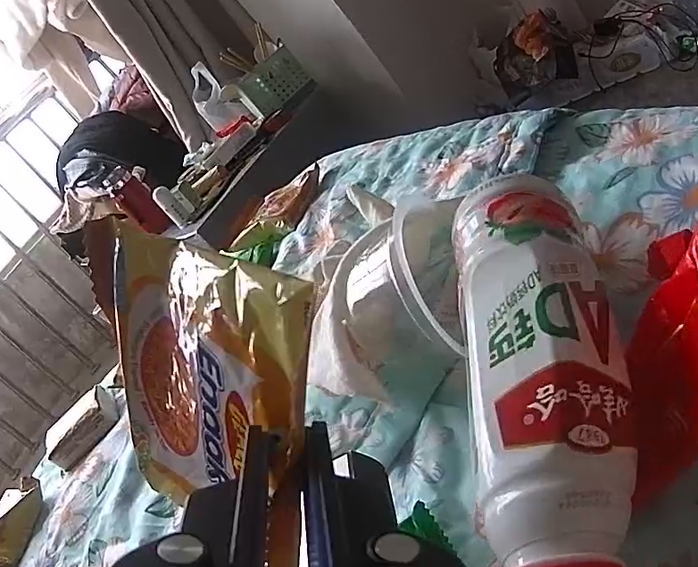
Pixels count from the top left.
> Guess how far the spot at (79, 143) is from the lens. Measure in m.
Roughly 1.567 m from the viewpoint.
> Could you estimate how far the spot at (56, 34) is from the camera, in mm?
Maybe 1849 mm.
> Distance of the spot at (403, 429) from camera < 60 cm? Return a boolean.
true
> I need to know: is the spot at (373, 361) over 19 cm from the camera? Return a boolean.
true
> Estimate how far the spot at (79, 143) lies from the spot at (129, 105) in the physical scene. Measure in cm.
Around 20.4 cm.
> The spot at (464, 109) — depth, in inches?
Maybe 62.3 in.
